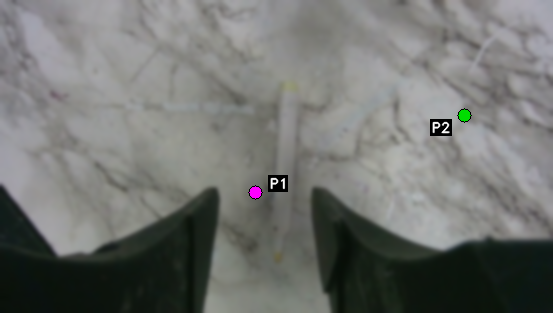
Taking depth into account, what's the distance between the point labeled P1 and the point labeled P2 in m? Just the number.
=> 0.137
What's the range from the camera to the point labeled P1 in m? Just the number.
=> 0.183
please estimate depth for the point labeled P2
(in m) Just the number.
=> 0.170
